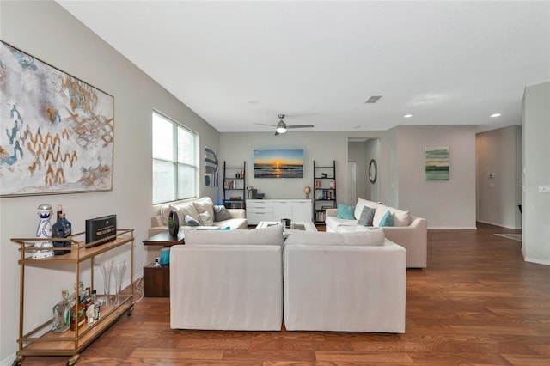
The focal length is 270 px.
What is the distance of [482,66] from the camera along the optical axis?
11.5 ft

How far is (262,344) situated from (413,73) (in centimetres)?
377

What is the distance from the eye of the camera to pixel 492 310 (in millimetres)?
2713

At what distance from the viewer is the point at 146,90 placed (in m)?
3.79

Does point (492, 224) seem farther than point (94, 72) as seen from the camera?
Yes

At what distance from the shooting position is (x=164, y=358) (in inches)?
78.5

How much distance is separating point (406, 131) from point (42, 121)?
7537 mm

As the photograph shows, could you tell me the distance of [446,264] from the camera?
4.24m

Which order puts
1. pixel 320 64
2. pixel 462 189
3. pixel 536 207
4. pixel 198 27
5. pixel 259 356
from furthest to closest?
pixel 462 189 → pixel 536 207 → pixel 320 64 → pixel 198 27 → pixel 259 356

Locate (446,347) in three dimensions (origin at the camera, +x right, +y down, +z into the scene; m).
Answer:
(1.34, 1.29, 2.12)

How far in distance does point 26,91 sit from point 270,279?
2.33 meters

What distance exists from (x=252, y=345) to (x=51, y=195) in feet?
6.70

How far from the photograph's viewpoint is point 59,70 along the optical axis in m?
2.30

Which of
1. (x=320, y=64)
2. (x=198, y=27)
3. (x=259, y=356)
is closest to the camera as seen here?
(x=259, y=356)

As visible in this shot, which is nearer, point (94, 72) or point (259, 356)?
point (259, 356)

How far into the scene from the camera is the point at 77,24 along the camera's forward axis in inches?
99.7

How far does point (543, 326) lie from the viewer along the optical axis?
244cm

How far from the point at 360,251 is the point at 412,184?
19.4ft

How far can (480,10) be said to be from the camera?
236 centimetres

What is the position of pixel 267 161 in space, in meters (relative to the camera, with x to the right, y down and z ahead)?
(-0.21, -0.62, 7.96)

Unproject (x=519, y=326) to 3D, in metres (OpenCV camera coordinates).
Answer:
(2.20, 1.28, 2.43)

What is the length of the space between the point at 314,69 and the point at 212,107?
2587 mm

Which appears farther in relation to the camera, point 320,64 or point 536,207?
point 536,207
